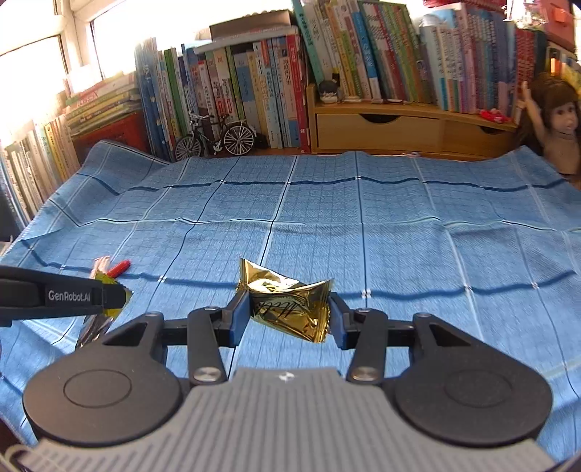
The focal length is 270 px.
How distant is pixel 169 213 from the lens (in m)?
0.390

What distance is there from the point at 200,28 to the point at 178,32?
7.3 centimetres

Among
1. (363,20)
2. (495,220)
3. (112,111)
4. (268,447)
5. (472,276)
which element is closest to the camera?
(268,447)

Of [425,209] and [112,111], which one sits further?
[112,111]

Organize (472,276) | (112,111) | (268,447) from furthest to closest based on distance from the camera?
(112,111)
(472,276)
(268,447)

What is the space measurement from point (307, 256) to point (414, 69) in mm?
435

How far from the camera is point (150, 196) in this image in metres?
0.432

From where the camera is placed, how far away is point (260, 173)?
17.95 inches

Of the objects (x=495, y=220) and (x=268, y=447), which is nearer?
(x=268, y=447)

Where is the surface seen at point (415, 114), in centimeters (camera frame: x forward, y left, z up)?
(42.4, -23.4, 21.5)

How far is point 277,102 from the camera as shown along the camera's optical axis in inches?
19.56

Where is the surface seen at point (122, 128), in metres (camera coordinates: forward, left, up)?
(0.485, 0.364, 0.229)

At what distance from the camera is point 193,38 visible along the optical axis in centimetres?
55.0

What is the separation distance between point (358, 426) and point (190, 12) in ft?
2.776

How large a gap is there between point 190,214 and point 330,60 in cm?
38.7

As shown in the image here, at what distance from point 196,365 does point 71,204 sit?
20.48 inches

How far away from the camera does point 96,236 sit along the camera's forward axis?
362mm

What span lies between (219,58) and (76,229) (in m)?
0.426

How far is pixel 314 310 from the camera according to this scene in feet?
0.435

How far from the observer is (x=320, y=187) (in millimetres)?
401

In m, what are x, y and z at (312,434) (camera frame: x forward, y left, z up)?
(0.039, -0.004, -0.037)

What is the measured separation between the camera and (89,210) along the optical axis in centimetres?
42.9

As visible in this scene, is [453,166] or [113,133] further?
[113,133]
